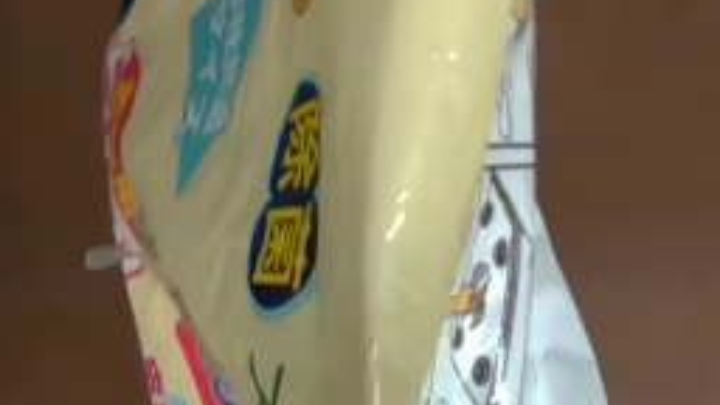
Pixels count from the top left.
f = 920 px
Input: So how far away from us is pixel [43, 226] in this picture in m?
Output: 0.425 m.
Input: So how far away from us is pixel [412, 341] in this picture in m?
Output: 0.081 m.
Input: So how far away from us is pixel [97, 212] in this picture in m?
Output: 0.427 m.
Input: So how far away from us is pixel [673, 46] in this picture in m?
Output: 0.453 m.
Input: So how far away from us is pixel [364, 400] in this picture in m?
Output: 0.079 m.
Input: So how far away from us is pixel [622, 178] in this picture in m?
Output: 0.436 m.
